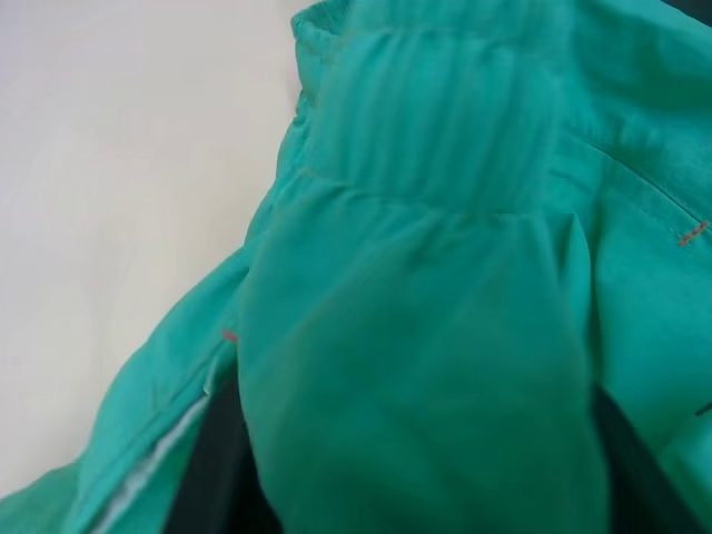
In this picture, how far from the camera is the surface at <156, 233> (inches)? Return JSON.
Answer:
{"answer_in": 8.4}
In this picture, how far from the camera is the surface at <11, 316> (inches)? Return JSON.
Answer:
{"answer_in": 8.5}
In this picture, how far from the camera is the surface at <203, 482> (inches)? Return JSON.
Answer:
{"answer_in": 2.4}
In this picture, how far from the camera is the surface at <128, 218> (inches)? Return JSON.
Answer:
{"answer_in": 8.8}
